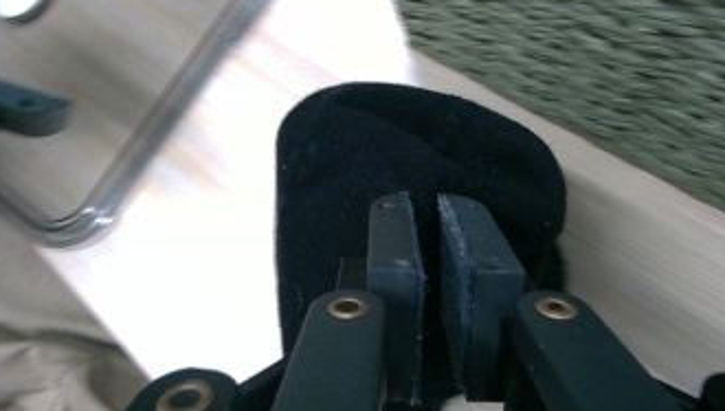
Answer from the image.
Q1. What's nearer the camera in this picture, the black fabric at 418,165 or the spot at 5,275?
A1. black fabric at 418,165

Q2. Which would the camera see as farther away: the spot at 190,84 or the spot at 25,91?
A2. spot at 190,84

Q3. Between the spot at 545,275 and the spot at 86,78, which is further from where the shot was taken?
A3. spot at 86,78

